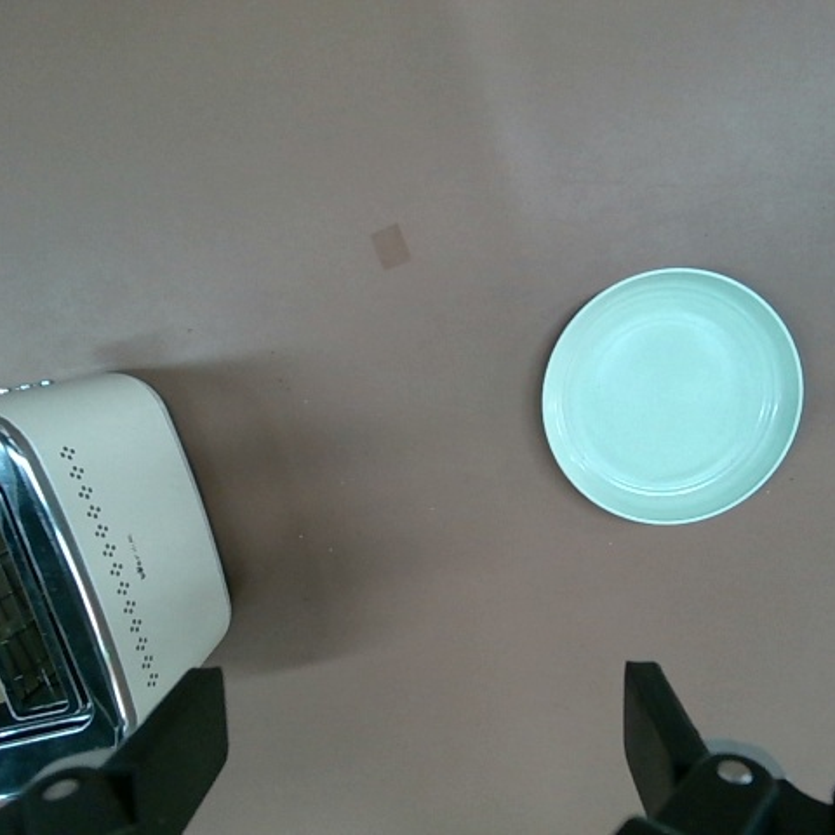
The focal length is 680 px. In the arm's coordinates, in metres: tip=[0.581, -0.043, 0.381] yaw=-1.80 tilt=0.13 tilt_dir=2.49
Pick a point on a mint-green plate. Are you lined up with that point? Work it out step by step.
Mint-green plate: pixel (672, 381)
Where the gripper would land: (483, 404)
Gap right in the picture ~ 0.149 m
Gap up in the picture ~ 0.017 m
Picture right, in the arm's axes = (cos(yaw), sin(yaw)) = (cos(-1.80), sin(-1.80)) = (-0.227, -0.974)
Picture up, in the arm's axes = (-sin(yaw), cos(yaw)) = (0.974, -0.227)
Move = gap right * picture right + gap up * picture up = 0.149 * (-0.227, -0.974) + 0.017 * (0.974, -0.227) = (-0.017, -0.149) m
Target = tip + move = (0.581, -0.043) + (-0.017, -0.149) = (0.564, -0.192) m
Length of the move = sqrt((-0.017)**2 + (-0.149)**2) = 0.150 m
Lined up (within 0.02 m)? 0.150 >= 0.02, so no
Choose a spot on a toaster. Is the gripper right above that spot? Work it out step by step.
Toaster: pixel (54, 496)
Where the gripper would land: (483, 404)
Gap right in the picture ~ -0.245 m
Gap up in the picture ~ -0.021 m
Picture right, in the arm's axes = (cos(yaw), sin(yaw)) = (cos(-1.80), sin(-1.80)) = (-0.227, -0.974)
Picture up, in the arm's axes = (-sin(yaw), cos(yaw)) = (0.974, -0.227)
Move = gap right * picture right + gap up * picture up = -0.245 * (-0.227, -0.974) + (-0.021) * (0.974, -0.227) = (0.035, 0.243) m
Target = tip + move = (0.581, -0.043) + (0.035, 0.243) = (0.616, 0.200) m
Length of the move = sqrt(0.035**2 + 0.243**2) = 0.246 m
Lined up (within 0.02 m)? 0.246 >= 0.02, so no
